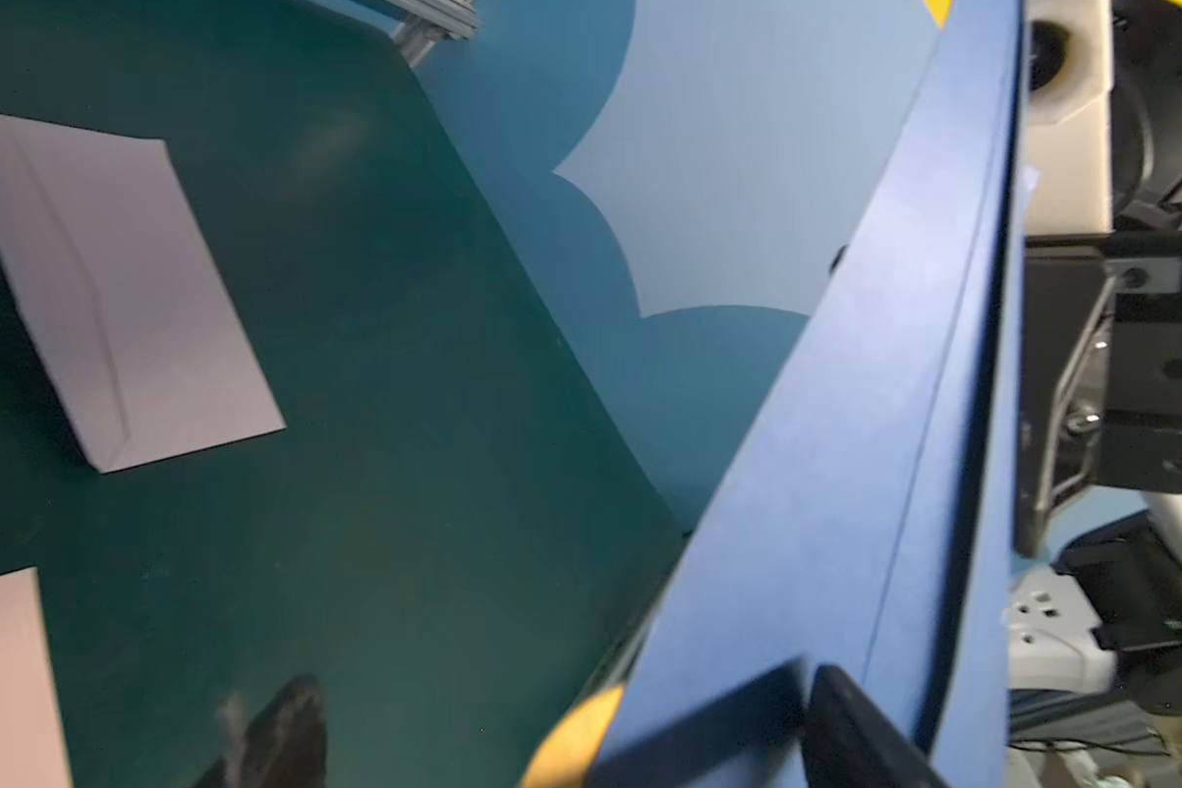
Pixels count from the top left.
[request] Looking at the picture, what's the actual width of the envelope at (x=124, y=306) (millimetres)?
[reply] ~116 mm
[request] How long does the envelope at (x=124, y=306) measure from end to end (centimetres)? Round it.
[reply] ~21 cm
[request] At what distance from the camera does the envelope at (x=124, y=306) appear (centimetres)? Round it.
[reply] ~38 cm
